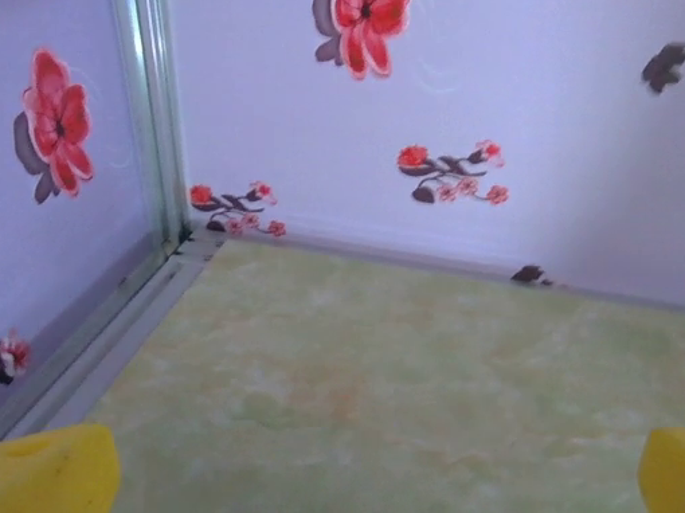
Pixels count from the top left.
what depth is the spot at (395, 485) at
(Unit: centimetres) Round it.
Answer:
approx. 34 centimetres
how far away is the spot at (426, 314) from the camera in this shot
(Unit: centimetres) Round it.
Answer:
approx. 48 centimetres
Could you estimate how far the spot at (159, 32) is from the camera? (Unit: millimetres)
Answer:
approx. 509 millimetres
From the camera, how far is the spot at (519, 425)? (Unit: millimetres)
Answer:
approx. 381 millimetres
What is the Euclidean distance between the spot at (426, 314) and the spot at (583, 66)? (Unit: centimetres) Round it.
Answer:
approx. 26 centimetres
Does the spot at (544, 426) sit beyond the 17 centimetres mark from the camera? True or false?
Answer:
true
